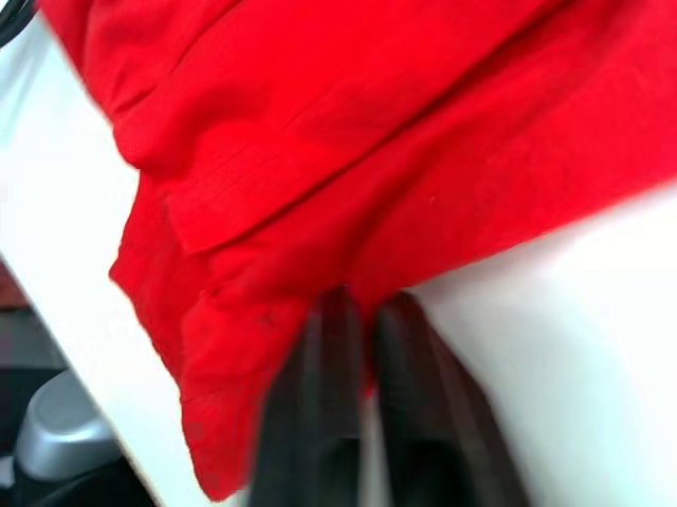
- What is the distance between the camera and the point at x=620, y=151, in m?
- roughly 0.070m
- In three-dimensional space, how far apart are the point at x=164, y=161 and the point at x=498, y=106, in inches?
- roughly 3.6in
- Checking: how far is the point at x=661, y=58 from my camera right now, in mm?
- roughly 67mm
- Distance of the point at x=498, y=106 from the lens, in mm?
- roughly 76mm
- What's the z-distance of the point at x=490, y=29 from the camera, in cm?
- roughly 7.5cm
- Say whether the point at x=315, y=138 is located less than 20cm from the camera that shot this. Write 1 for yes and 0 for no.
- 1
